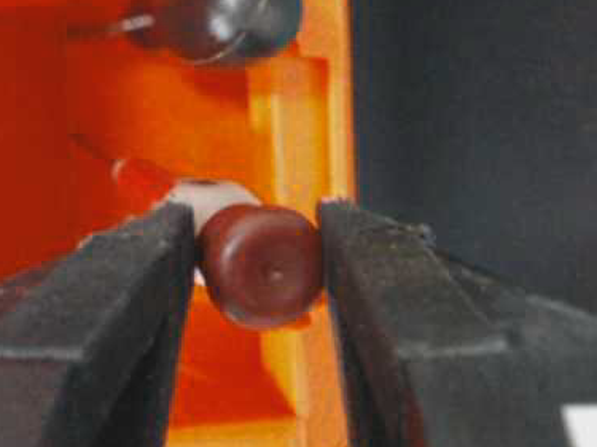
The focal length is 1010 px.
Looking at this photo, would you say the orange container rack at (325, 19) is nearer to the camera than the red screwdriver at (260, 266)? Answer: no
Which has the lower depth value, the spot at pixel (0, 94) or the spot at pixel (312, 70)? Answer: the spot at pixel (312, 70)
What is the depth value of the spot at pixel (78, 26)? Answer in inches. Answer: approximately 12.0 in
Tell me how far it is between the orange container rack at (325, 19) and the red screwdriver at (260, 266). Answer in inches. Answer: approximately 2.2 in
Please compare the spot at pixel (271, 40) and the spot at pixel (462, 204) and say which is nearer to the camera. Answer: the spot at pixel (271, 40)
